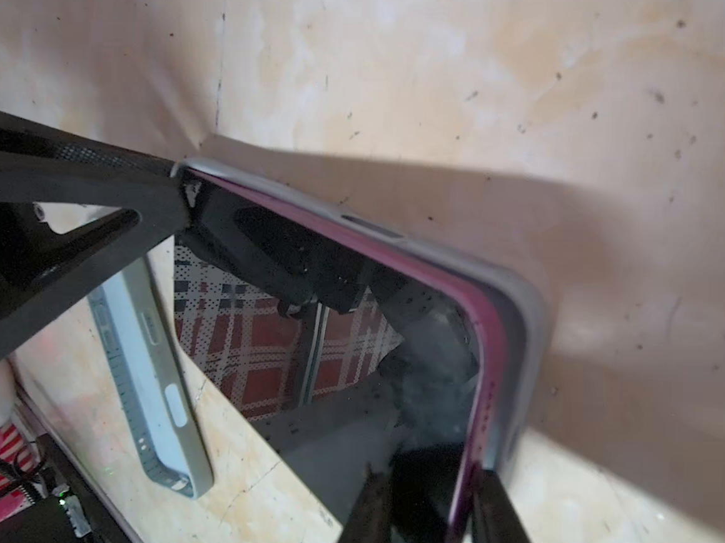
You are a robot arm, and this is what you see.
Question: Out of point 659,290 and point 156,298, which one is the farther away? Use a full sentence.
Answer: Checking point 659,290 against point 156,298, the farther from the camera turns out to be point 156,298.

Question: In the actual world, point 29,67 is how far from point 156,298? Use a full sentence.
Answer: The distance of point 29,67 from point 156,298 is about 6.1 inches.

Question: depth of point 29,67
Use a full sentence.
Answer: Point 29,67 appears at a camera distance of 11.0 inches.

Question: For my depth test, please say which of point 136,394 and point 544,292 is the farther object. Use a full sentence.
Answer: Given point 136,394 and point 544,292, the farther one from the lens is point 136,394.

